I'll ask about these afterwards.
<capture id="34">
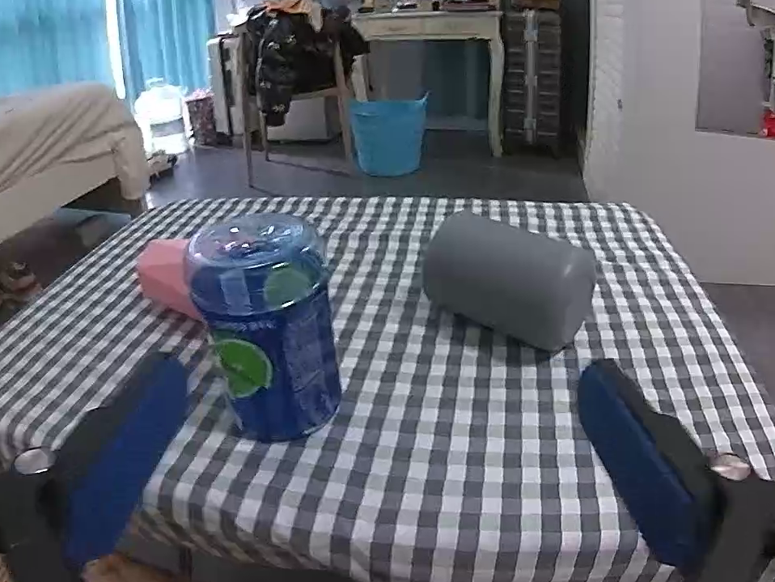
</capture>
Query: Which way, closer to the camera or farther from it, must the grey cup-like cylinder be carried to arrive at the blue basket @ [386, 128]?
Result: farther
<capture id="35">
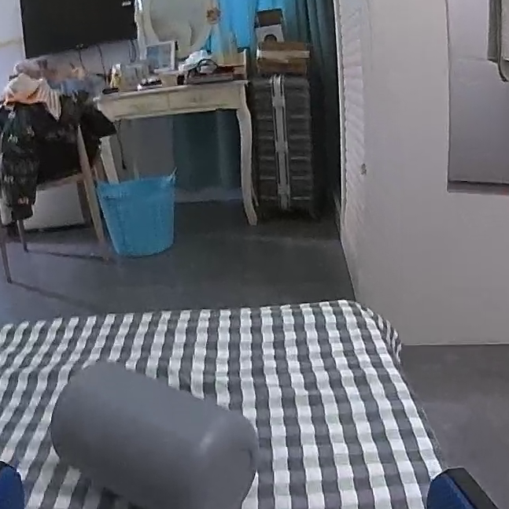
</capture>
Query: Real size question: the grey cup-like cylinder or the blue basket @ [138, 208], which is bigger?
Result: blue basket
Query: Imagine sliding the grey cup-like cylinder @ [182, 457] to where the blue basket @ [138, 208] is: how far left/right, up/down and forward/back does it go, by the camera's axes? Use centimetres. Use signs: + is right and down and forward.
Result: -35.8, -56.8, 177.4
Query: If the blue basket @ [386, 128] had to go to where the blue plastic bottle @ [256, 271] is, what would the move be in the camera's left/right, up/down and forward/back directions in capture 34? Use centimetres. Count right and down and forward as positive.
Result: -6.5, 41.3, -192.3
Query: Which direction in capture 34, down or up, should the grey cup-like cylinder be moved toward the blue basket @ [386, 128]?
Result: up
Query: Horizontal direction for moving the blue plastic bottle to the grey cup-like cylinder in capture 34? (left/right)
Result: right
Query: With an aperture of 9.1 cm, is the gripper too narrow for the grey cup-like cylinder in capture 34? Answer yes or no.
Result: No
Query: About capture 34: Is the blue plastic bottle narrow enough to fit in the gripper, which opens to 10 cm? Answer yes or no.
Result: Yes
